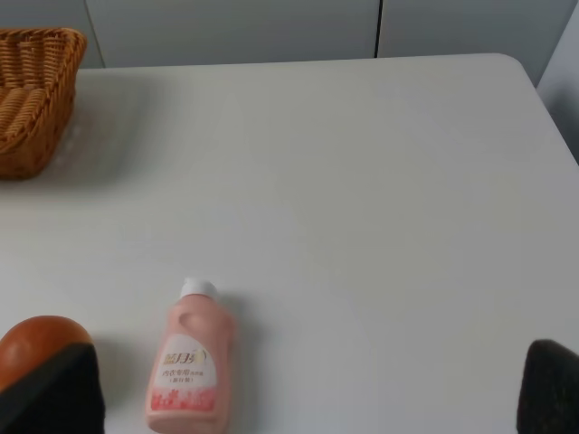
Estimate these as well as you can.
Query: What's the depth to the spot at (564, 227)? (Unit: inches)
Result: 18.5in
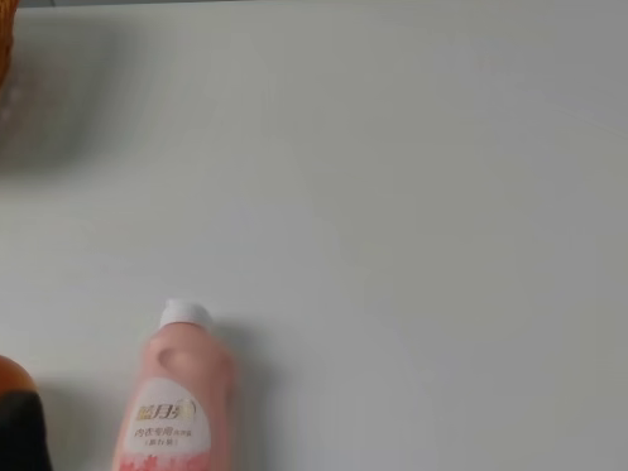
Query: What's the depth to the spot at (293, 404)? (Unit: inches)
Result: 15.5in
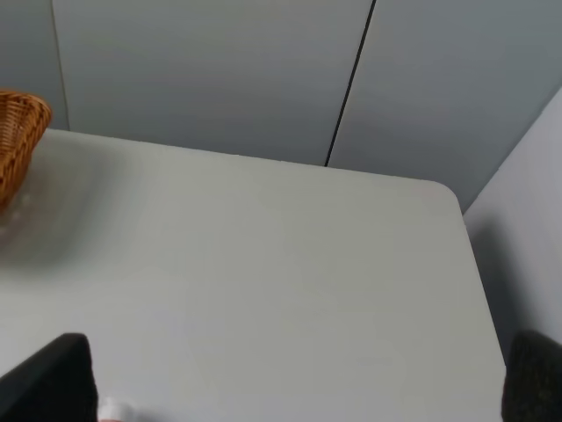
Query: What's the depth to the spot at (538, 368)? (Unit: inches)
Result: 4.1in
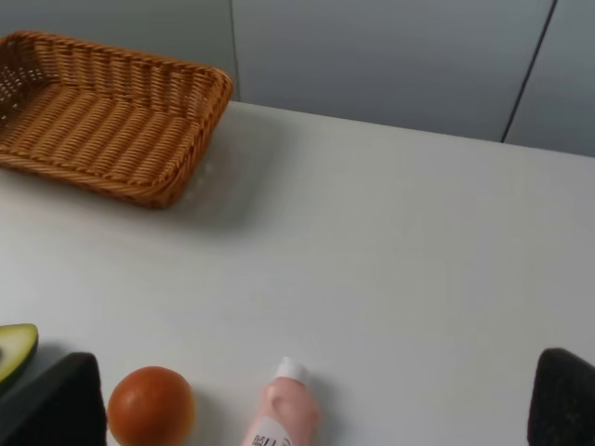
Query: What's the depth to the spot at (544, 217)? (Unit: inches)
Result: 23.3in
